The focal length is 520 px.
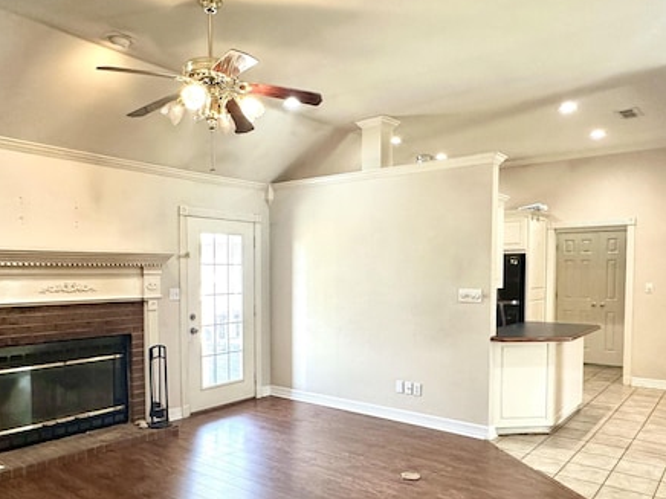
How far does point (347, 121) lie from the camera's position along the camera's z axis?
553 centimetres

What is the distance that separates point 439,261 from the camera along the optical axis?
16.1ft

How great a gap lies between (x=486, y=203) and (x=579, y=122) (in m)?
1.81

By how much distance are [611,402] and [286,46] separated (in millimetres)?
5097

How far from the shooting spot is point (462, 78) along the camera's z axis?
4.33 metres

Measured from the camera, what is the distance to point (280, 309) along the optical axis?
6.20m

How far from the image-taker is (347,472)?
3.80 m

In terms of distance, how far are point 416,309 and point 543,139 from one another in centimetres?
279

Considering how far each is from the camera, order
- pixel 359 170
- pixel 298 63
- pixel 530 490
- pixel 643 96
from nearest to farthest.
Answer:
pixel 530 490 < pixel 298 63 < pixel 643 96 < pixel 359 170

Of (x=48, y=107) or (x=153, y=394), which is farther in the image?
(x=153, y=394)

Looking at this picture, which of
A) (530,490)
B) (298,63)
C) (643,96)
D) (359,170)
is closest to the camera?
(530,490)

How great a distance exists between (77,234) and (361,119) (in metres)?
2.94

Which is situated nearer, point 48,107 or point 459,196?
point 48,107

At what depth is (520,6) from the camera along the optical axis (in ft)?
10.5

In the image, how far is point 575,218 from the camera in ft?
23.0

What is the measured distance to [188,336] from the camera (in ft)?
17.5

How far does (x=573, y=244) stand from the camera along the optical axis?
779 cm

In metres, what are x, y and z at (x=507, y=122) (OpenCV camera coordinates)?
(1.86, -1.33, 5.58)

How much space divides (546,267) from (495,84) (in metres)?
3.74

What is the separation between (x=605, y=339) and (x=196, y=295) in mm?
5999

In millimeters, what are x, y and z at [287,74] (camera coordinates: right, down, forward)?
(-354, -1378, 4230)

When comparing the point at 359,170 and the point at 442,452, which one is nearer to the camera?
the point at 442,452

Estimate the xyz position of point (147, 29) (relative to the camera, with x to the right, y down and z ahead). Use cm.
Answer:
(-120, -141, 349)
